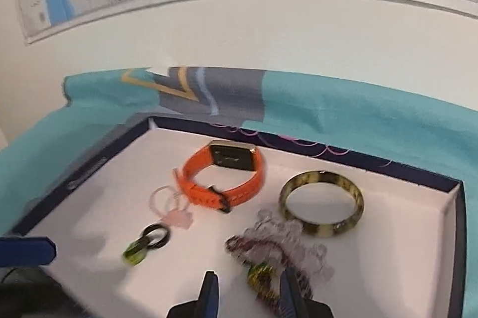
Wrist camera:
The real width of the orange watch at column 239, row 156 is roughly 7 cm.
